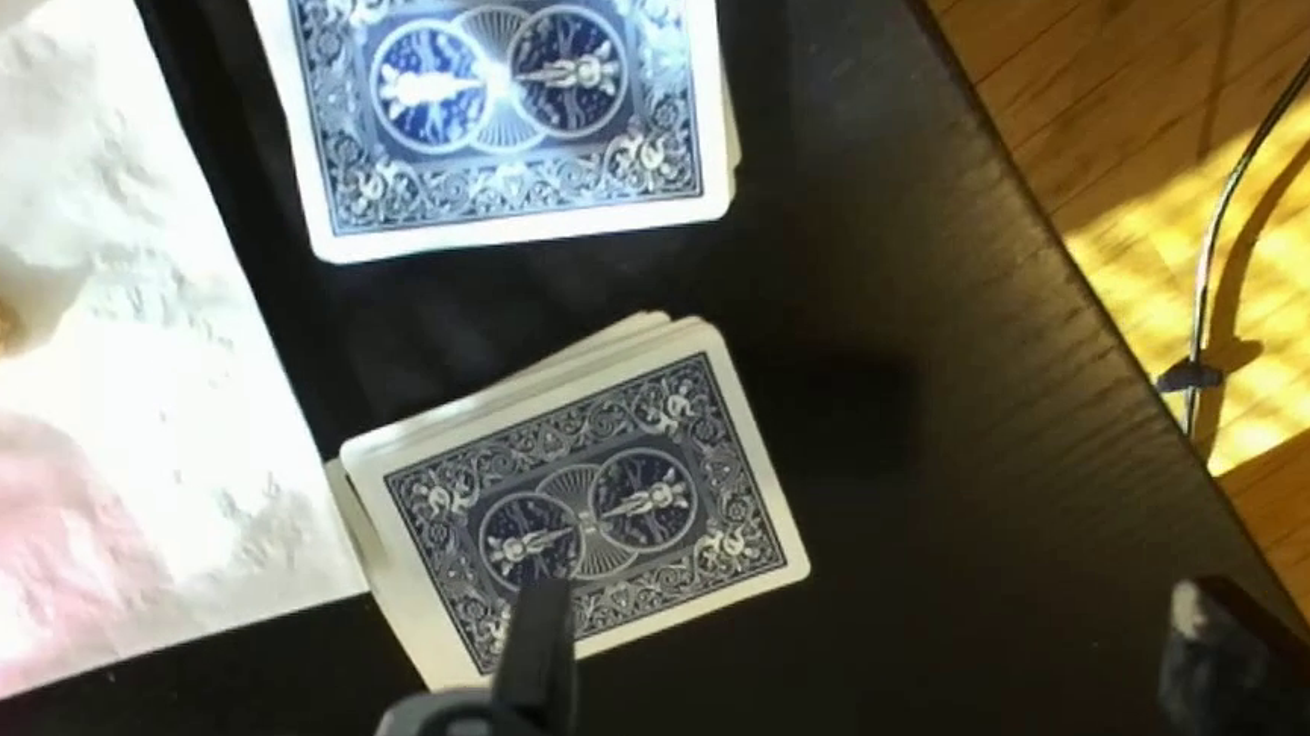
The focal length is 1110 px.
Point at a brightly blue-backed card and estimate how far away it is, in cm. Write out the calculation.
Location: (497, 62)
Opposite edges: (283, 102), (718, 58)
Span in pixels = √((718 − 283)² + (102 − 58)²) = 437 px
True span ≈ 9.0 cm
Distance from the camera = focal length × true span ÷ span in pixels = 1110 × 9.0 ÷ 437 = 22.9 cm
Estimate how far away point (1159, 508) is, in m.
0.26
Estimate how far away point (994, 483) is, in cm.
25.5
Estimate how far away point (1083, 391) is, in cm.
24.8
